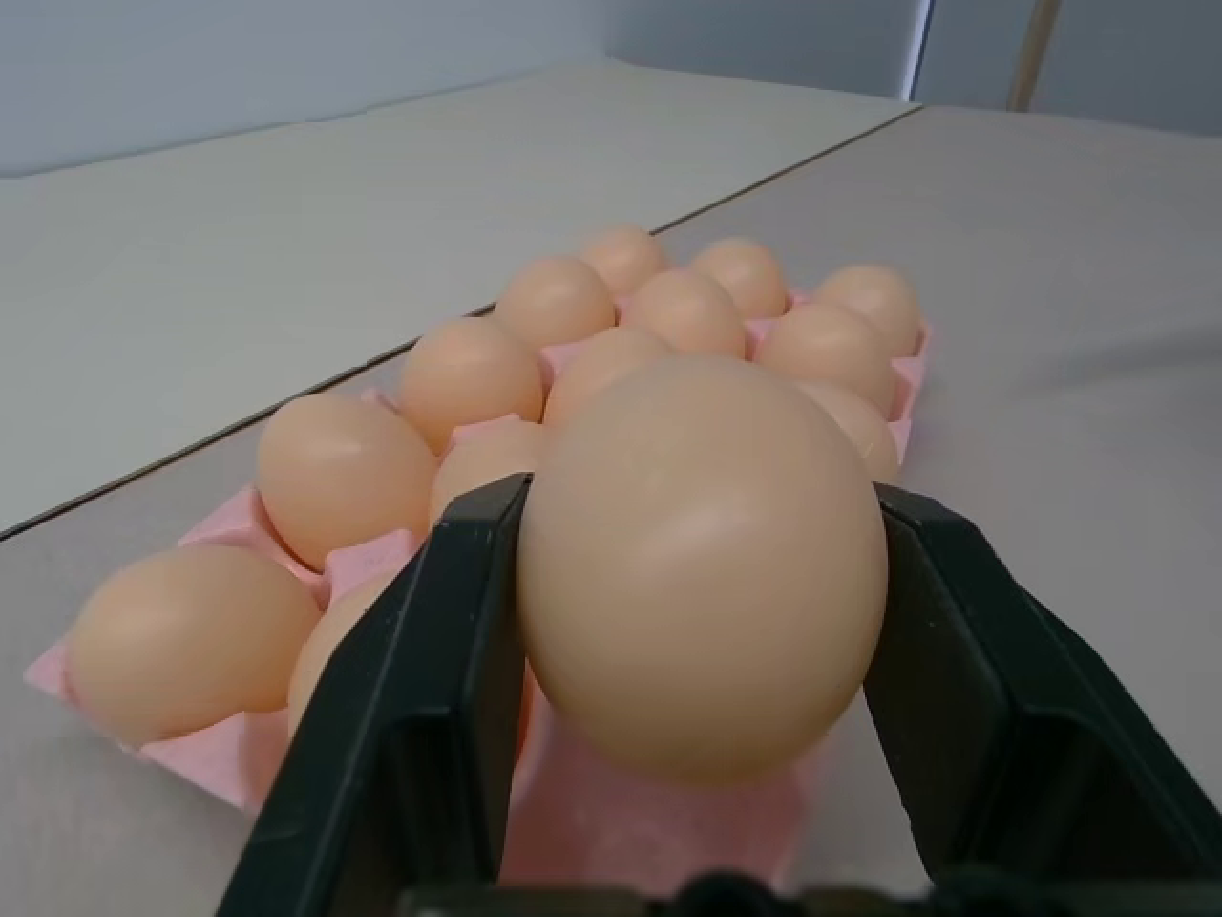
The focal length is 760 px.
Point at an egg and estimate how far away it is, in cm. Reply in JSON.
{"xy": [701, 543], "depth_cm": 7.3}
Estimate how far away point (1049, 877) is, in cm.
6.6
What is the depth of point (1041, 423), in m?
0.250
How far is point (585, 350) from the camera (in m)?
0.187
